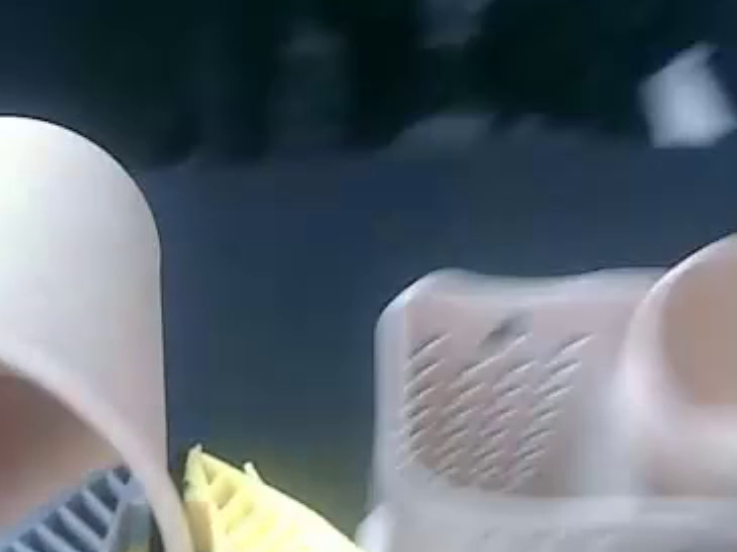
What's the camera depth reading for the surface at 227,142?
82.5 cm
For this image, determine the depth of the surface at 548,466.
39.5 cm
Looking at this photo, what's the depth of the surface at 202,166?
53.8 cm
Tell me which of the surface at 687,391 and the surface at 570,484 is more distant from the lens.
the surface at 570,484
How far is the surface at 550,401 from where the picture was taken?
36.3 cm
